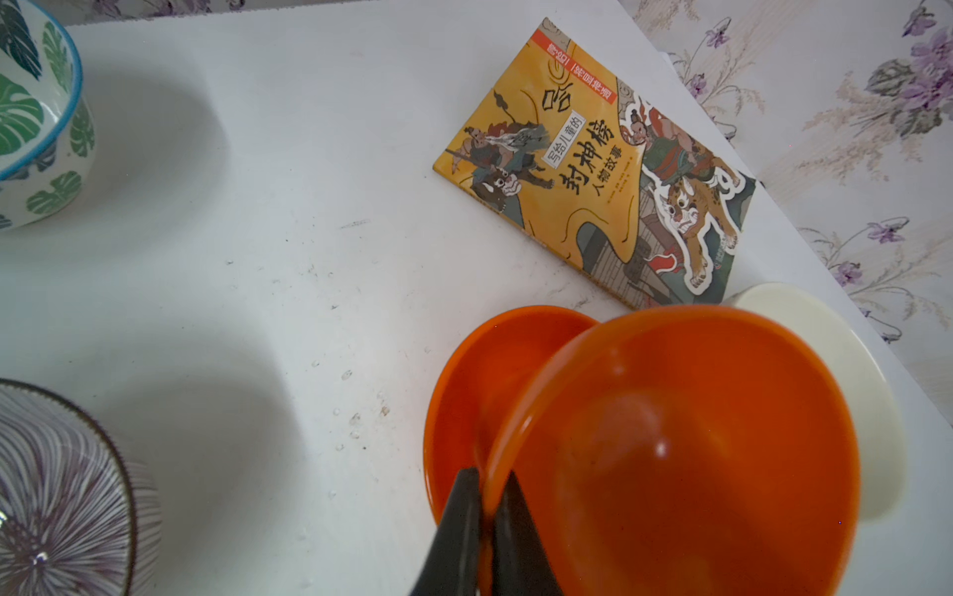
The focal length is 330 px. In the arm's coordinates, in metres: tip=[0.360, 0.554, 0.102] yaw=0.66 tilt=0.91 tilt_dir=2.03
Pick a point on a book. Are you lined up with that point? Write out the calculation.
Book: pixel (574, 158)
Spot straight below the gripper: (481, 486)
Error right in the picture ≈ 0.092 m
Error up in the picture ≈ 0.207 m
Picture right, in the arm's axes = (cos(yaw), sin(yaw)) = (cos(0.66), sin(0.66)) = (0.790, 0.613)
Picture up, in the arm's axes = (-sin(yaw), cos(yaw)) = (-0.613, 0.790)
Move = error right * picture right + error up * picture up = 0.092 * (0.790, 0.613) + 0.207 * (-0.613, 0.790) = (-0.054, 0.220) m
Target = tip + move = (0.360, 0.554) + (-0.054, 0.220) = (0.306, 0.774) m
Length of the move = sqrt((-0.054)^2 + 0.220^2) = 0.227 m
Lined up (within 0.02 m)? 0.227 >= 0.02, so no
